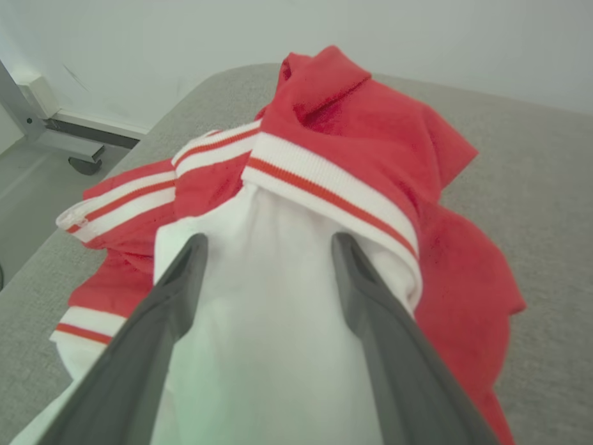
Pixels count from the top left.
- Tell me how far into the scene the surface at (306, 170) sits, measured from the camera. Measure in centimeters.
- 10.9 cm
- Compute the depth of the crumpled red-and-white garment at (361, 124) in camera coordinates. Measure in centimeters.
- 13.3 cm
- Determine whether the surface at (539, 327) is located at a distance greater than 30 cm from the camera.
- no
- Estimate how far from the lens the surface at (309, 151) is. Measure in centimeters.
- 11.1 cm
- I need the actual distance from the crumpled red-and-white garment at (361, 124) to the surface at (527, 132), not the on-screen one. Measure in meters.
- 0.210 m
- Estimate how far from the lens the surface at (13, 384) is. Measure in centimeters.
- 12.5 cm
